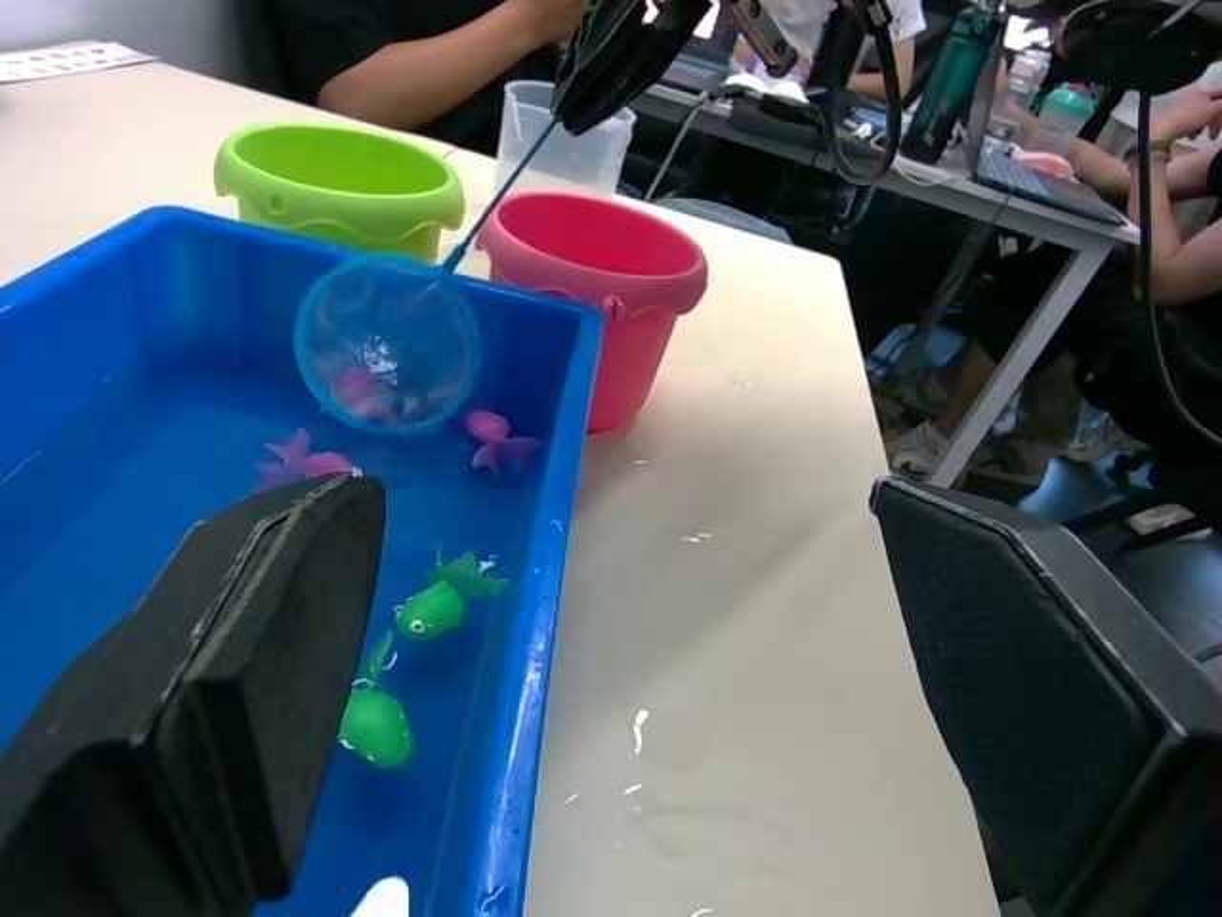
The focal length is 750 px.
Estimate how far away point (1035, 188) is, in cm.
113.8
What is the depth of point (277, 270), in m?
0.320
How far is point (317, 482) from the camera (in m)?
0.083
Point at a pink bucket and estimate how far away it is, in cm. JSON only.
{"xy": [600, 234], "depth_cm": 41.4}
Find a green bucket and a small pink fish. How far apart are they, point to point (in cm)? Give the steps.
Green bucket: pixel (367, 199), depth ≈ 33.9 cm
Small pink fish: pixel (489, 428), depth ≈ 32.4 cm
Offset in the image plane ≈ 12.0 cm
Depth offset = 33.9 - 32.4 = 1.5 cm
Straight-line distance = sqrt(offset in the image plane^2 + depth offset^2) = sqrt(12.0^2 + 1.5^2) = 12.1 cm
